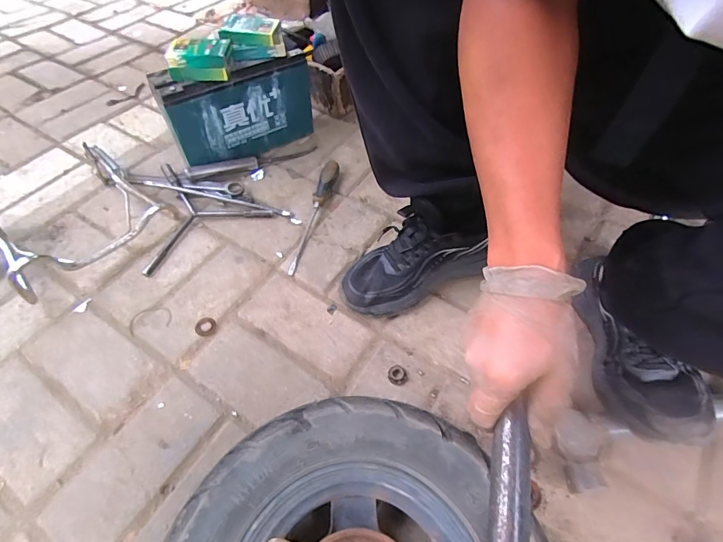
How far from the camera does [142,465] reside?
431 mm

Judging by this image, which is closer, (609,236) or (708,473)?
(708,473)

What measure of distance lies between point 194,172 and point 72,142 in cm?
31.4

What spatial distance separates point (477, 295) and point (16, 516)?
60.5 centimetres

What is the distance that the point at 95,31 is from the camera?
1.079m

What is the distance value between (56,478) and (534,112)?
1.961 feet

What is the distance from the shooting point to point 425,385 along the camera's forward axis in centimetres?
48.8

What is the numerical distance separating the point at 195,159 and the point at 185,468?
0.509 m

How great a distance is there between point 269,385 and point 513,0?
1.510ft

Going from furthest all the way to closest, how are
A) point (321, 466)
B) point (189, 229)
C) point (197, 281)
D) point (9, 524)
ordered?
point (189, 229)
point (197, 281)
point (9, 524)
point (321, 466)

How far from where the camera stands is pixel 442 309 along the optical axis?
21.78 inches

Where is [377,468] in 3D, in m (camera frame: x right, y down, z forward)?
(0.015, 0.189, 0.362)

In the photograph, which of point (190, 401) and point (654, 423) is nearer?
point (654, 423)

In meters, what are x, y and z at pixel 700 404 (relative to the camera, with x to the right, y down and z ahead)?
(0.351, 0.138, 0.390)

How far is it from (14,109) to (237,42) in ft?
2.037

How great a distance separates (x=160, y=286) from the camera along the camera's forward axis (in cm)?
57.6

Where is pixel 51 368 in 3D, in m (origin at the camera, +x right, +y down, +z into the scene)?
(-0.408, 0.128, 0.496)

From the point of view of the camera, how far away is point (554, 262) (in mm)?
268

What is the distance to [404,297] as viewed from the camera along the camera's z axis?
527 mm

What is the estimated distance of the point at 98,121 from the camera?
0.826 m

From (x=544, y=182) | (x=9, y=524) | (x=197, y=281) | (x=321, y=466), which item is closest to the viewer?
(x=544, y=182)

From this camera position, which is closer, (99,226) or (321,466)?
(321,466)

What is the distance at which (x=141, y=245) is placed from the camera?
626mm
